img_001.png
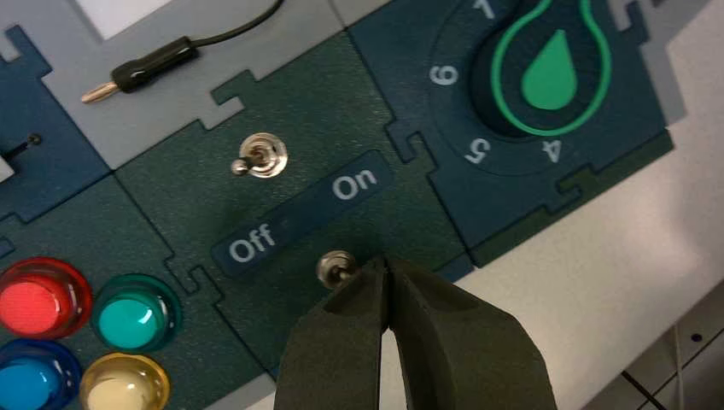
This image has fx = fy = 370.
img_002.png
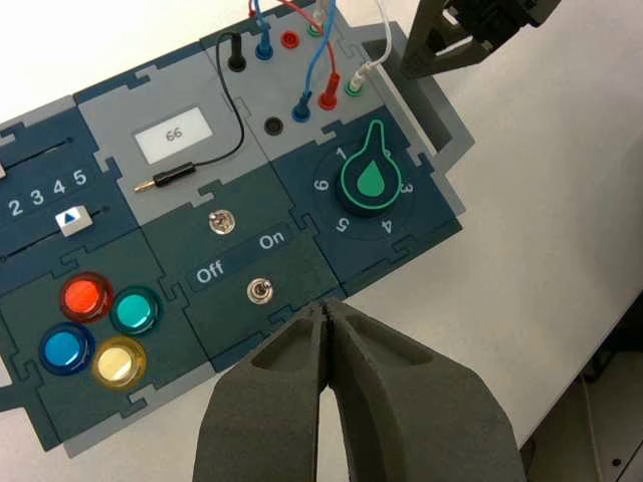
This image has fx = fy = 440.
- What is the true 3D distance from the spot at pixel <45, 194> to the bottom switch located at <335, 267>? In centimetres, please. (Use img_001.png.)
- 10.6 centimeters
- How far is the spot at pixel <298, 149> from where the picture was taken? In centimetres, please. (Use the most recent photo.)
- 30.5 centimeters
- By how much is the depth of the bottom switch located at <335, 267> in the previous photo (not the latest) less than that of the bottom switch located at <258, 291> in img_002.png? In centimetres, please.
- 13.6 centimeters
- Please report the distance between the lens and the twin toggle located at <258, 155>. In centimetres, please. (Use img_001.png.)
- 13.3 centimeters
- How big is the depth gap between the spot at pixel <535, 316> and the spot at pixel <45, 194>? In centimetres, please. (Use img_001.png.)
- 13.0 centimeters
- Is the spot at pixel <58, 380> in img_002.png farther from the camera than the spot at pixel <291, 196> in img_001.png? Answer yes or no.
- Yes
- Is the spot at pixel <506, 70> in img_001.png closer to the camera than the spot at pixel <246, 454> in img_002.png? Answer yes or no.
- No
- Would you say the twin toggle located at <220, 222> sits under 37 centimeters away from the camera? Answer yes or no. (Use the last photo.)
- Yes
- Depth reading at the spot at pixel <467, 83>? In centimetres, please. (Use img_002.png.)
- 43.2 centimeters
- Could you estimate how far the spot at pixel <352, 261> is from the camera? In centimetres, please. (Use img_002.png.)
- 29.4 centimeters
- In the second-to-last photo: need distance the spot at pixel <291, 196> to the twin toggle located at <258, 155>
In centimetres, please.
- 1.9 centimeters
